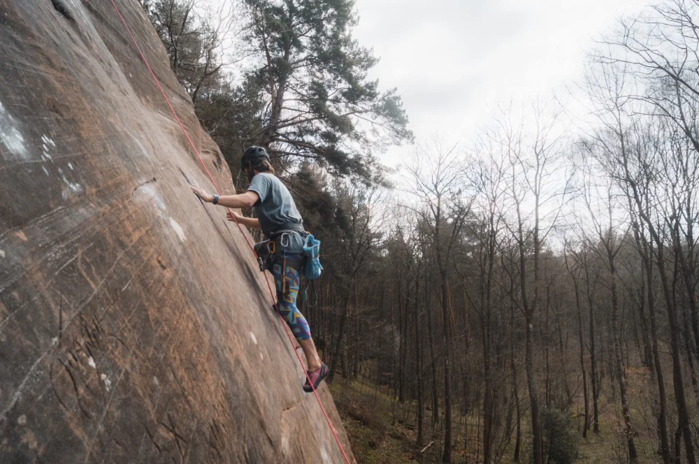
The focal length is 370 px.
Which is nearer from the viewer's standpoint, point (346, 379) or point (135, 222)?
point (135, 222)

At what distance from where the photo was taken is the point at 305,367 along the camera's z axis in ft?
14.6

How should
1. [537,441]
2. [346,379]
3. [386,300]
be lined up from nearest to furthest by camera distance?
[537,441] → [346,379] → [386,300]

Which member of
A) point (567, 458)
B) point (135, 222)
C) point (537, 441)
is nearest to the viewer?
point (135, 222)

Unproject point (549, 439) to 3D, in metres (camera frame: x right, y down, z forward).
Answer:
(7.36, 7.64, 13.76)

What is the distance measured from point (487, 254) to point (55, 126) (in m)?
15.0

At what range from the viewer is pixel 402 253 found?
2180 centimetres

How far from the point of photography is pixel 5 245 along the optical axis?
4.12 feet

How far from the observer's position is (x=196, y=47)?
1153 centimetres

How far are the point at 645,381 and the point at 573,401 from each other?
5.33m

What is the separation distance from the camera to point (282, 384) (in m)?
3.02

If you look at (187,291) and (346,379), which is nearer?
(187,291)

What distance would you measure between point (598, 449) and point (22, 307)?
71.3 ft

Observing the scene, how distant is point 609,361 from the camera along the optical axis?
22359mm

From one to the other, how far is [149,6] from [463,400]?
19.1 m

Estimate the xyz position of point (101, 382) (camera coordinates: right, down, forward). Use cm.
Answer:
(-93, 57, 140)

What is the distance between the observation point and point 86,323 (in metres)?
1.43

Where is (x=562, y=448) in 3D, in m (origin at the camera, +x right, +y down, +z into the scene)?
(7.62, 7.75, 13.37)

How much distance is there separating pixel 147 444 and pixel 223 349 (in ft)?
2.35

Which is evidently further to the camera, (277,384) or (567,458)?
(567,458)

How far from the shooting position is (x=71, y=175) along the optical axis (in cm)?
166

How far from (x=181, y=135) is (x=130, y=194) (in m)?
3.06

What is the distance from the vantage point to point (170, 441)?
1.60m
